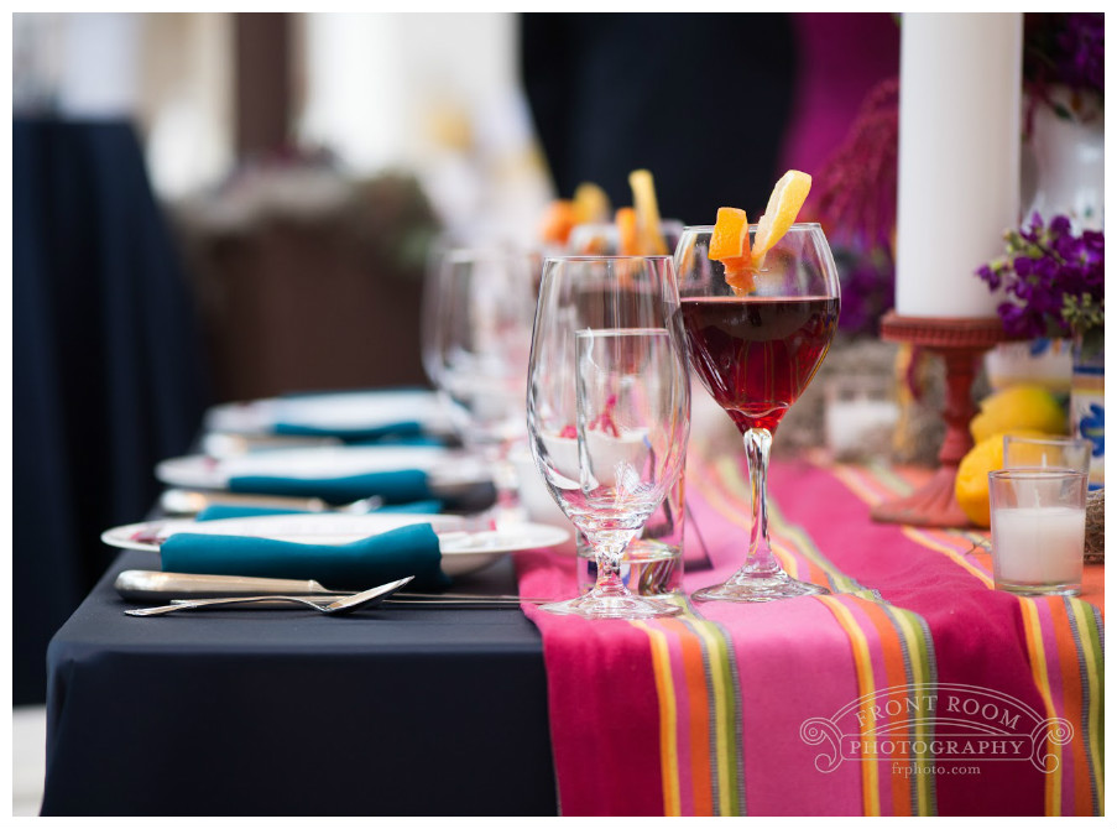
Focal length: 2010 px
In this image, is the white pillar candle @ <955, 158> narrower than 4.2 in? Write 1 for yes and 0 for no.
1
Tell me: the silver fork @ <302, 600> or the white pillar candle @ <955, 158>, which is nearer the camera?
the silver fork
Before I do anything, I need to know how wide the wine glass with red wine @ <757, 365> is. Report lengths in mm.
69 mm
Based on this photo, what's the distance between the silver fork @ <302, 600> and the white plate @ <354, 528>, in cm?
14.6 cm
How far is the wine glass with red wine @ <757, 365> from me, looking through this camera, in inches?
43.6 in
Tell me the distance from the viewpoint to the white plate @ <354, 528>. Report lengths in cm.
121.6 cm
